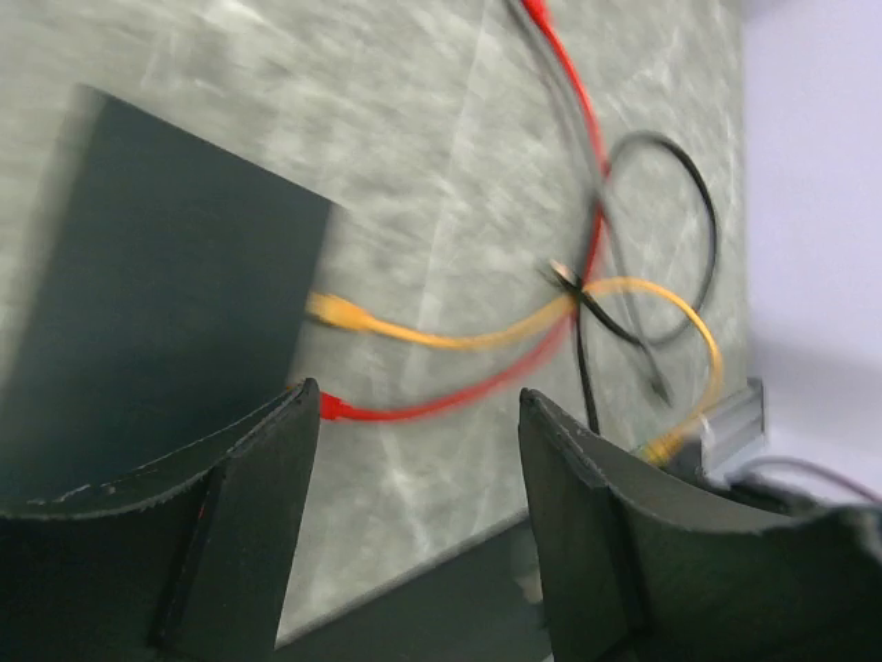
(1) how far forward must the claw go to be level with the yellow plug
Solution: 8.5 cm.
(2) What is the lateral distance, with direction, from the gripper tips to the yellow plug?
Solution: Left: 4.6 cm.
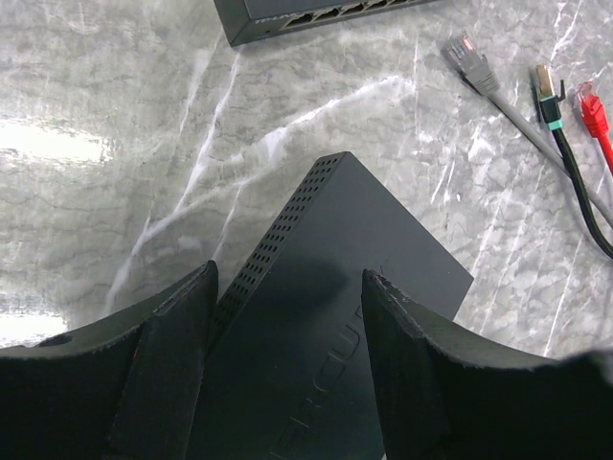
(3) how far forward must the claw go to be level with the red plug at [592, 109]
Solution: 15.9 cm.
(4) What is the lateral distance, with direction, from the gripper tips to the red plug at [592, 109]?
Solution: Right: 21.0 cm.
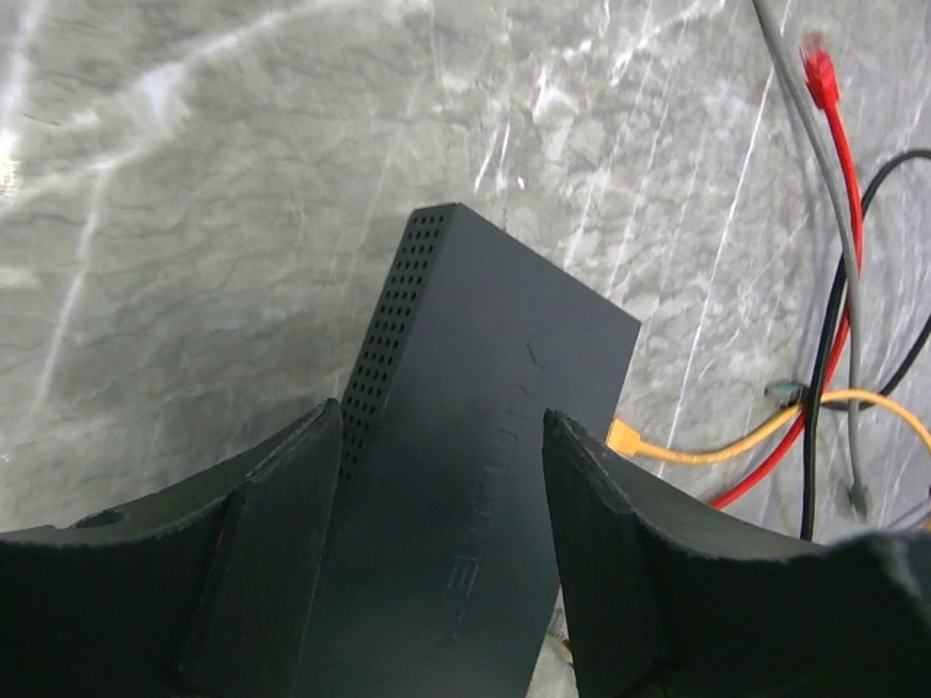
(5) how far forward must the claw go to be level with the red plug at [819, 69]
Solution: 25.1 cm.
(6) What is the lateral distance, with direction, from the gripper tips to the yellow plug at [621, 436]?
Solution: Right: 7.2 cm.
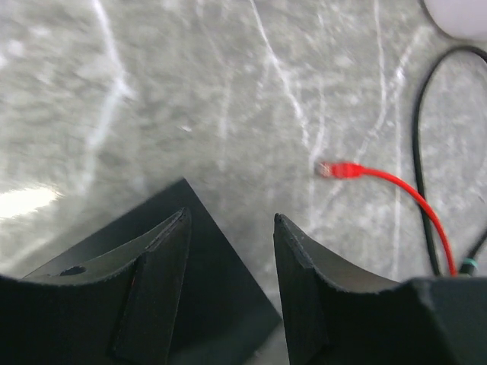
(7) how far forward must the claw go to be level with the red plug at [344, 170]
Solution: 7.5 cm.
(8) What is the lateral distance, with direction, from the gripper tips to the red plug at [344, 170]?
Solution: Right: 8.4 cm.
